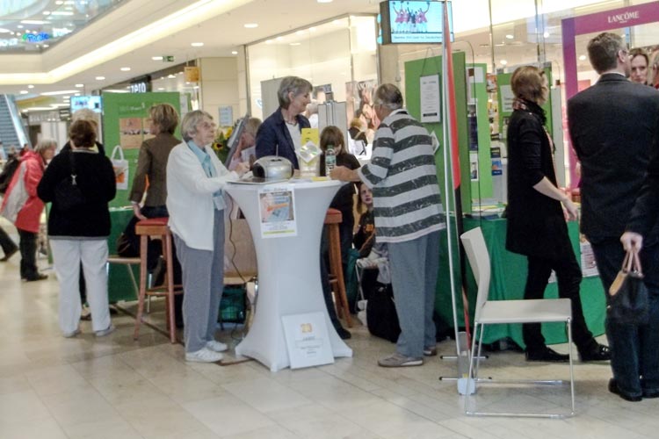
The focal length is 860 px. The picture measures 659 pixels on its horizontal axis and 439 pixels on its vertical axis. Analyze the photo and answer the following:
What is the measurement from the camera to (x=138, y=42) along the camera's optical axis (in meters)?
14.4

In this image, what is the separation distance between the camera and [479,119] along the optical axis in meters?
4.84

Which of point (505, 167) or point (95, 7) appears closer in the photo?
point (505, 167)

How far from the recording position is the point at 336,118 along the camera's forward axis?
8.62 meters

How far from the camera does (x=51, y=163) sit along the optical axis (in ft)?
18.8

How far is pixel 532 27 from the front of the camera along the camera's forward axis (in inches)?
275

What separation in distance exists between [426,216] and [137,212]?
2573 millimetres

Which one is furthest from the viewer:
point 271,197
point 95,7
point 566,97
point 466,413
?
point 95,7

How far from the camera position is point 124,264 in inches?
269

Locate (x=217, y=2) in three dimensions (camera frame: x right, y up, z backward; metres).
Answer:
(-1.41, 2.75, -10.84)

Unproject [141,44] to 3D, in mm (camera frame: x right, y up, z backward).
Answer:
(-3147, 2927, -14328)

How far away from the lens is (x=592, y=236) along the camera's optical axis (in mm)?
3889

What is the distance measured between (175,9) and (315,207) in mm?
7801

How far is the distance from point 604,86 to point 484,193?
50.2 inches

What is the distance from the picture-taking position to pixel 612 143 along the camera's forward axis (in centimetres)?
381

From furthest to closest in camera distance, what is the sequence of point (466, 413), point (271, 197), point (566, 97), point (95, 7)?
point (95, 7)
point (566, 97)
point (271, 197)
point (466, 413)

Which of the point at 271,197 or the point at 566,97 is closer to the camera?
the point at 271,197

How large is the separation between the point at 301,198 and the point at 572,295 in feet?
4.92

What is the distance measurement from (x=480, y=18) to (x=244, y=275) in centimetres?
565

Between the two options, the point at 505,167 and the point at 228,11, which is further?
the point at 228,11

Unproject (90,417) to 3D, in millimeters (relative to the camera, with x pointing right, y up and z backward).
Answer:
(-1137, -944, -4090)

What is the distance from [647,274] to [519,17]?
476 centimetres

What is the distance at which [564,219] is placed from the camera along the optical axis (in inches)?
173
